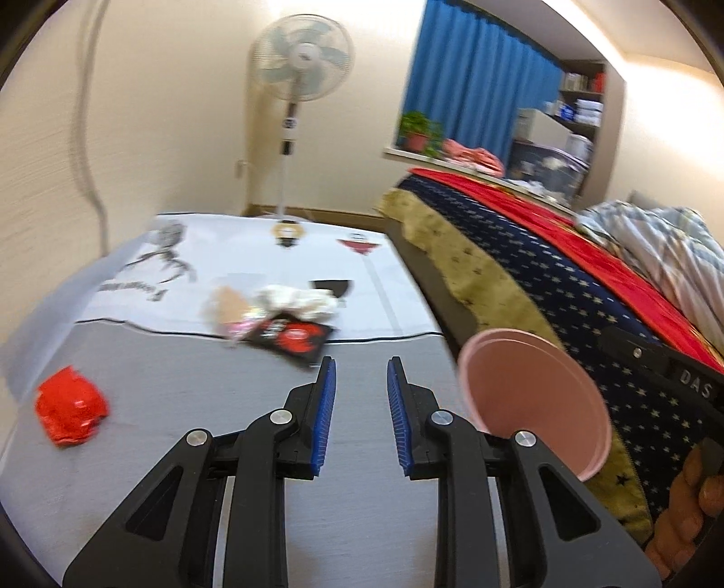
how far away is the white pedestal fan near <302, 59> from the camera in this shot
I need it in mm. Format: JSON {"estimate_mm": 811}
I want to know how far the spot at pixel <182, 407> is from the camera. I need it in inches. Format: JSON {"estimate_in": 7.3}
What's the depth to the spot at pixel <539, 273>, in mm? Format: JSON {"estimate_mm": 425}
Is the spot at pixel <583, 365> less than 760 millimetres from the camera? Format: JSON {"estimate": true}
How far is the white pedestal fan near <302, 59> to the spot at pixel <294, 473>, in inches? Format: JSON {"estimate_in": 50.3}
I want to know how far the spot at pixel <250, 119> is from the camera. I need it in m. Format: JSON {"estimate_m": 1.103}
